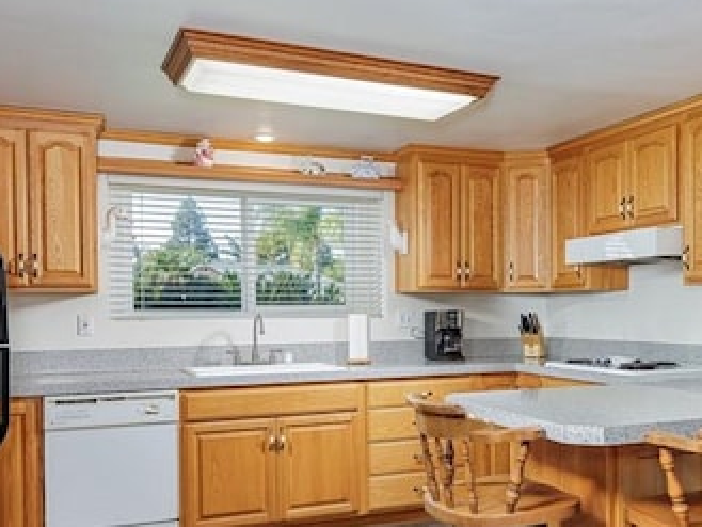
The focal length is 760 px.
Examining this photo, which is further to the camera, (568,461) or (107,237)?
(107,237)

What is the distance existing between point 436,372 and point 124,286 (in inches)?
71.5

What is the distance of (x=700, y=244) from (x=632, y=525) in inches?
69.8

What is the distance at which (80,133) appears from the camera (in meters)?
3.96

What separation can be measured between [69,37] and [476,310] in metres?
3.12

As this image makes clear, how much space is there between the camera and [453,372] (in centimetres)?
431

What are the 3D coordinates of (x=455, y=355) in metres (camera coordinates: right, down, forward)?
(0.67, 0.59, 4.76)

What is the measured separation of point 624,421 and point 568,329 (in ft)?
9.83

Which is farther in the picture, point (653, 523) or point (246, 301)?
point (246, 301)

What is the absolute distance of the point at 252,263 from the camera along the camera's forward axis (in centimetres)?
465

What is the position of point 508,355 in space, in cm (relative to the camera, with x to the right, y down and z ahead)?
(109, 63, 515)

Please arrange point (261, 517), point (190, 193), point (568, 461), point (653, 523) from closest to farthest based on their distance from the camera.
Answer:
point (653, 523) → point (568, 461) → point (261, 517) → point (190, 193)

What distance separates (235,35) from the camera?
2.78 meters

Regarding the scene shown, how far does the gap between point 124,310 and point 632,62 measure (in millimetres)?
2910

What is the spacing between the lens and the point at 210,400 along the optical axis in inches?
151

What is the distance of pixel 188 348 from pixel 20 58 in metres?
1.87

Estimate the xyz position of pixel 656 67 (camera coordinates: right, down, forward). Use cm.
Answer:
(126, -80, 314)

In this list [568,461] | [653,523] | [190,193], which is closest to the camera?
[653,523]

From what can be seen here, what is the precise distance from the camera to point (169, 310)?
4.46 m

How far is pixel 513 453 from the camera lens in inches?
81.2

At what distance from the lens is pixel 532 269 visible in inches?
186

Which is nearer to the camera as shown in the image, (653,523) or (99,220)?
(653,523)

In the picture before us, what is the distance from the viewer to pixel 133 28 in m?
2.76
